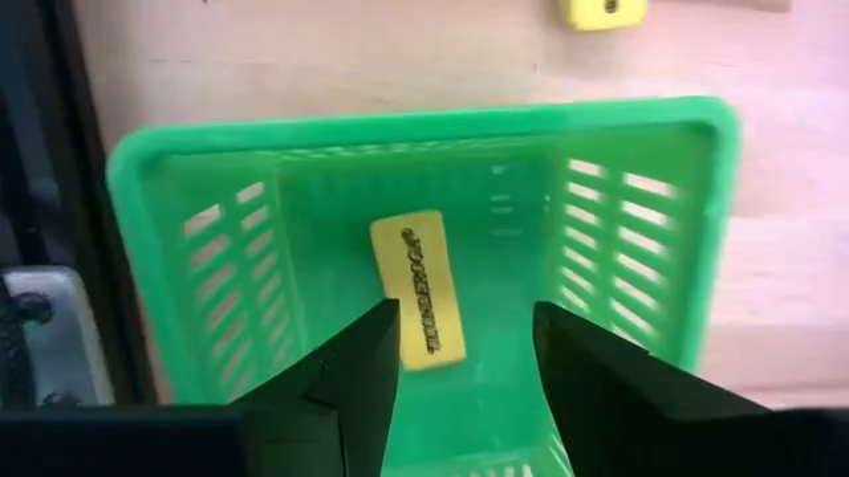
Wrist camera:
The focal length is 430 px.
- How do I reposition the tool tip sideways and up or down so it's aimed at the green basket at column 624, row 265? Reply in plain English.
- Needs 42 mm to the right and 11 mm up to point at the green basket at column 624, row 265.
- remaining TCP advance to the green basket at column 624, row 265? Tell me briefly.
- Estimated 8 mm.
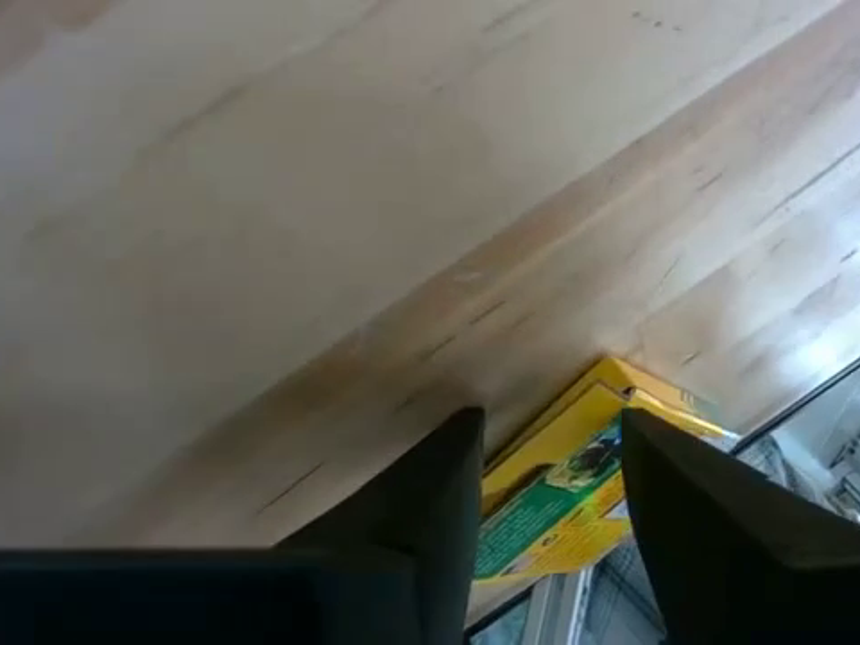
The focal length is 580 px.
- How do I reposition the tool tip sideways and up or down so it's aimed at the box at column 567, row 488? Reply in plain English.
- Needs 7 mm to the right and 29 mm down to point at the box at column 567, row 488.
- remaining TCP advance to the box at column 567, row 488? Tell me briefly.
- Estimated 22 mm.
